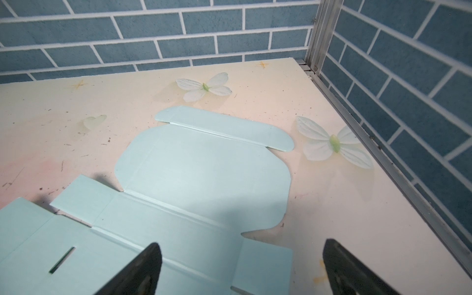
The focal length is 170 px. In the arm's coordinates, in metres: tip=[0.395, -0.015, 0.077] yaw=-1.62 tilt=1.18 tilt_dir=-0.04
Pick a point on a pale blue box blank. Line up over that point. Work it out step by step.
Pale blue box blank: pixel (204, 166)
Where the gripper would land: (240, 269)
Gap right in the picture ≈ -0.045 m
Gap up in the picture ≈ 0.103 m
Picture right, in the arm's axes = (cos(yaw), sin(yaw)) = (cos(-1.62), sin(-1.62)) = (-0.049, -0.999)
Picture up, in the arm's axes = (-sin(yaw), cos(yaw)) = (0.999, -0.049)
Move = gap right * picture right + gap up * picture up = -0.045 * (-0.049, -0.999) + 0.103 * (0.999, -0.049) = (0.105, 0.040) m
Target = tip + move = (0.395, -0.015) + (0.105, 0.040) = (0.500, 0.025) m
Distance to move = sqrt(0.105^2 + 0.040^2) = 0.112 m
Lined up to begin with (within 0.02 m)? 0.112 >= 0.02, so no
